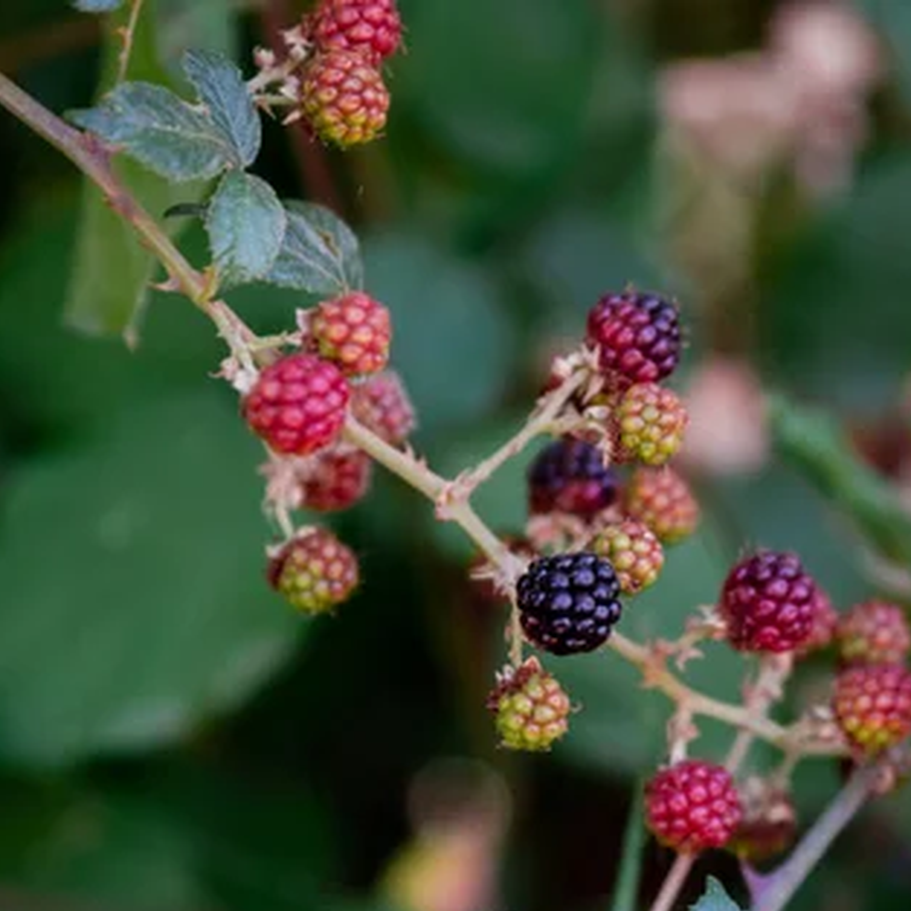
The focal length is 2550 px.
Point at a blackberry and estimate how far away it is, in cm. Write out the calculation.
Location: (570, 602)
Endpoints: (523, 631), (616, 573)
Apparent size = sqrt((616 - 523)^2 + (631 - 573)^2) = 110 px
Actual size: about 1.4 cm
Distance = focal length * actual size / apparent size = 2550 * 1.4 / 110 = 32.5 cm
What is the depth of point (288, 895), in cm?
56.2
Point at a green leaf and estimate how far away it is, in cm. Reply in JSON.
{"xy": [114, 593], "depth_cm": 48.2}
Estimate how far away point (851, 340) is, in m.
0.642
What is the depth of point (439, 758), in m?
0.623
